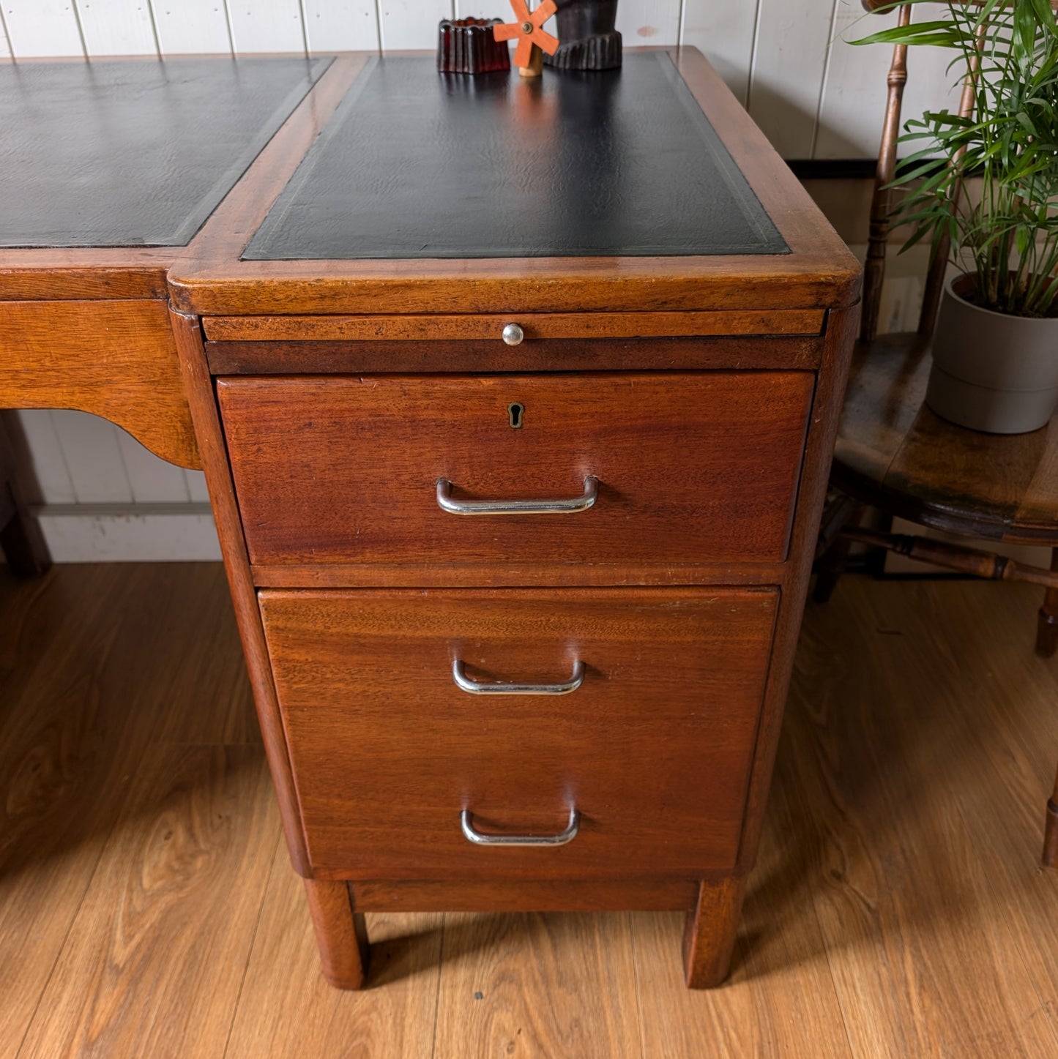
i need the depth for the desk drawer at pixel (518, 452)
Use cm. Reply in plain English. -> The distance from the camera to the desk drawer at pixel (518, 452) is 103.3 centimeters.
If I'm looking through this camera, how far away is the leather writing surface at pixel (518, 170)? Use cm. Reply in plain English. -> The scene depth at the leather writing surface at pixel (518, 170) is 115.5 centimeters.
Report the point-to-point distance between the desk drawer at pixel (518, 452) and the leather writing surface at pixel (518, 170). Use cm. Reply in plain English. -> Measured in 3D, the distance from the desk drawer at pixel (518, 452) to the leather writing surface at pixel (518, 170) is 24.9 centimeters.
